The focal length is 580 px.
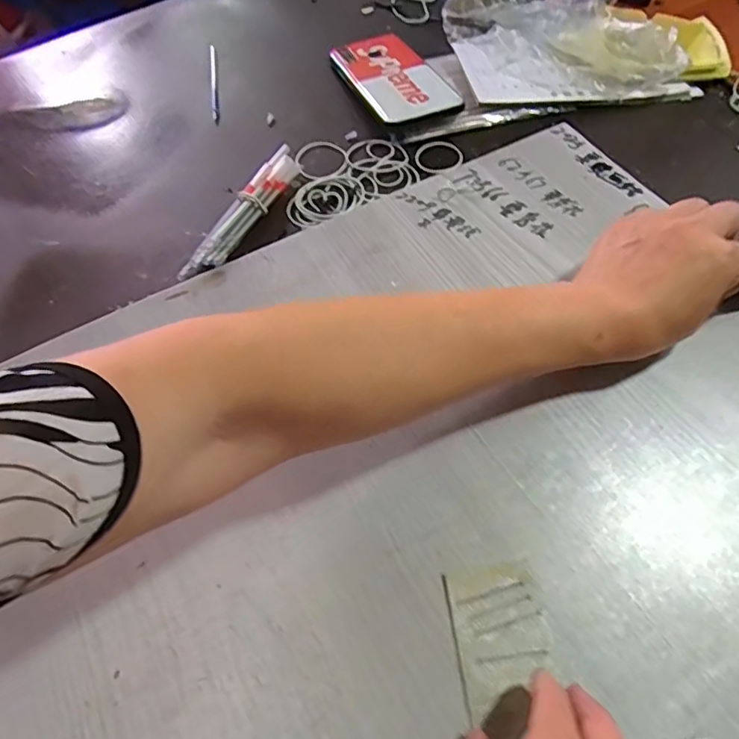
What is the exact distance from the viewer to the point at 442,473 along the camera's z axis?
0.342 m

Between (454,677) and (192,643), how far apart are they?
0.135m

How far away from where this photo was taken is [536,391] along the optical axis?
1.220ft

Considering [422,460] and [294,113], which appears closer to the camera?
[422,460]

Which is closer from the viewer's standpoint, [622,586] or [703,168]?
[622,586]

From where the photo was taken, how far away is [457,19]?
568mm

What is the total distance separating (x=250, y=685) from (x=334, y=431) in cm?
13.5

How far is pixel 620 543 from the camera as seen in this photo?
1.051ft

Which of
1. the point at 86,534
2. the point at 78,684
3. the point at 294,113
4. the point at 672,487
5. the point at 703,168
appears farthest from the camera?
the point at 294,113

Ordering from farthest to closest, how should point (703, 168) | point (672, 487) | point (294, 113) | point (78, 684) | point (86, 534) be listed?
point (294, 113), point (703, 168), point (672, 487), point (78, 684), point (86, 534)

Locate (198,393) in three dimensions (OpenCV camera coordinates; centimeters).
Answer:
(-6.9, 1.0, 23.3)

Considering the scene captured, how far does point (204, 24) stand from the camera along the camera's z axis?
23.61 inches

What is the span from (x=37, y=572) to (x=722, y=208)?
0.406 metres

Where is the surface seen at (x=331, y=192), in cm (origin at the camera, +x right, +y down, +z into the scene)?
(-3.1, -14.2, 46.5)

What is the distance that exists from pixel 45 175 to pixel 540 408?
0.445 m

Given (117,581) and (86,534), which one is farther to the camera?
(117,581)

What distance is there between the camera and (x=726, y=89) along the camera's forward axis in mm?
527

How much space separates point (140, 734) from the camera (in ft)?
0.909

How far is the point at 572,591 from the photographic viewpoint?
30.7cm

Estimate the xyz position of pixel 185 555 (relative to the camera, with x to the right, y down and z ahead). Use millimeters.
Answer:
(-102, 104, 321)

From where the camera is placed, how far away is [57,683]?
0.950ft

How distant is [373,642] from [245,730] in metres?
0.073

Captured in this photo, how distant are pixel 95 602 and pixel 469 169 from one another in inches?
16.17
